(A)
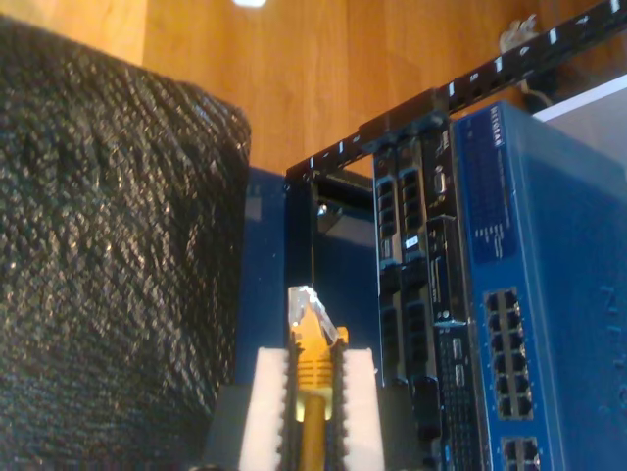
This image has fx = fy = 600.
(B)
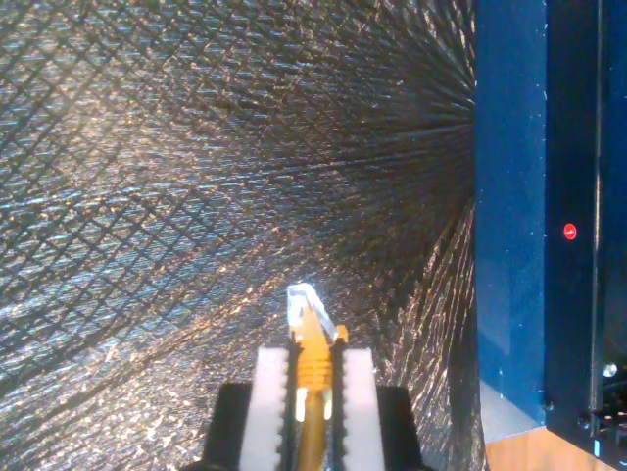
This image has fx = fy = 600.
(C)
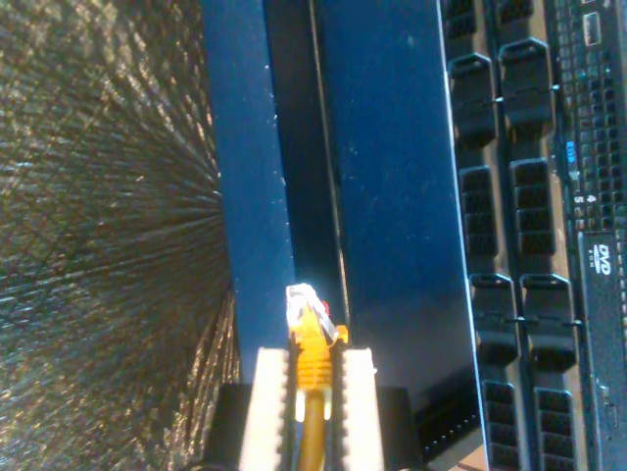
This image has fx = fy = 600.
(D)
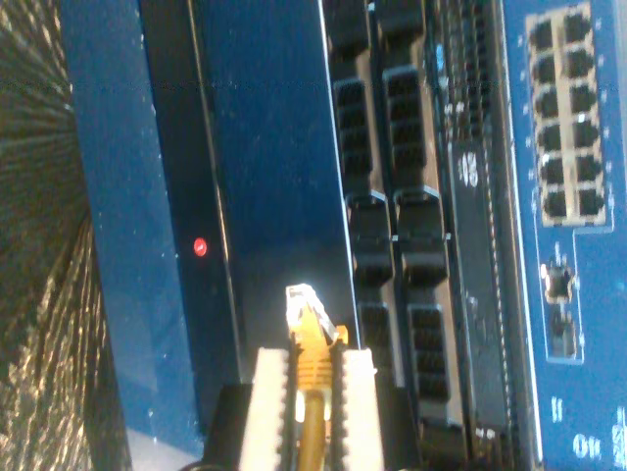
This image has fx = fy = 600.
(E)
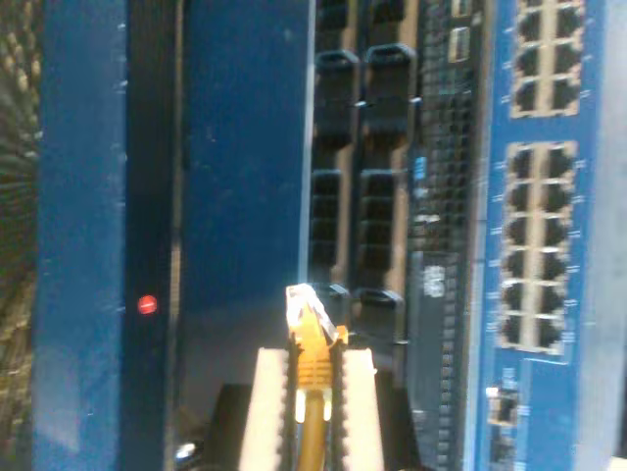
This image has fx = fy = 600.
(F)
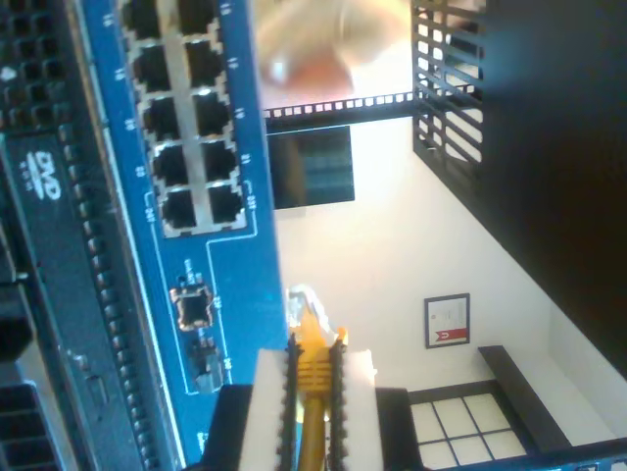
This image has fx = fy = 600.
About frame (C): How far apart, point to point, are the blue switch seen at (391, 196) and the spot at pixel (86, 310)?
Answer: approx. 286 millimetres
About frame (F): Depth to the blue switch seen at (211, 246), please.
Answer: approx. 190 millimetres
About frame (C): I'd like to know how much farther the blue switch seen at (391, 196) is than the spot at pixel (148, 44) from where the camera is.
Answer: approx. 199 millimetres
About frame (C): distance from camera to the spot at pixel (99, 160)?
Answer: approx. 274 millimetres
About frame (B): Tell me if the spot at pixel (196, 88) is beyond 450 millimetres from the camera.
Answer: no
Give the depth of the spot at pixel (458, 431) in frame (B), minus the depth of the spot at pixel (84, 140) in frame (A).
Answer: -104 millimetres
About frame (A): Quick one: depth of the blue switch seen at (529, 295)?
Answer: approx. 408 millimetres
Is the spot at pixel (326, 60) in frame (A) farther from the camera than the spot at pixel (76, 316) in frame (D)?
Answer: yes
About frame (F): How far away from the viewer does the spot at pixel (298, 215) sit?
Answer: approx. 3396 millimetres
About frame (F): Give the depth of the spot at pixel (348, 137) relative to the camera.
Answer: approx. 3216 millimetres
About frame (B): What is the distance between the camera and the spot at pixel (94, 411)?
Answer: approx. 266 millimetres
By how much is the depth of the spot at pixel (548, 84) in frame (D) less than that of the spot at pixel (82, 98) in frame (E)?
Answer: 89 millimetres
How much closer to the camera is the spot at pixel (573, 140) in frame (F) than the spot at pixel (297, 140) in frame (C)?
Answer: 105 millimetres
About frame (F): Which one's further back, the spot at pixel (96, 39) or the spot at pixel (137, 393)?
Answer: the spot at pixel (137, 393)
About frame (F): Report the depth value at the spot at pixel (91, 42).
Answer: approx. 160 millimetres
